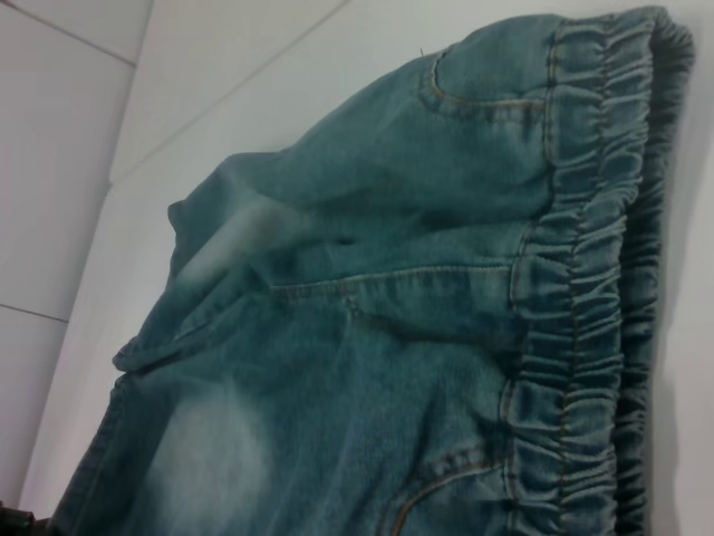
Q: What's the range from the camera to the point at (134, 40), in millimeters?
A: 1030 mm
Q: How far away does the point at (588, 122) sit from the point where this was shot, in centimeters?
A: 25.8 cm
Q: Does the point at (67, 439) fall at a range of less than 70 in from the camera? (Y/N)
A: Y
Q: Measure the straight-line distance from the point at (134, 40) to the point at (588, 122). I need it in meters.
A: 0.930 m
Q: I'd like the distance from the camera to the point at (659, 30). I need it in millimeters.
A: 258 mm
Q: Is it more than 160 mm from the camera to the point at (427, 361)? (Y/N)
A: Y
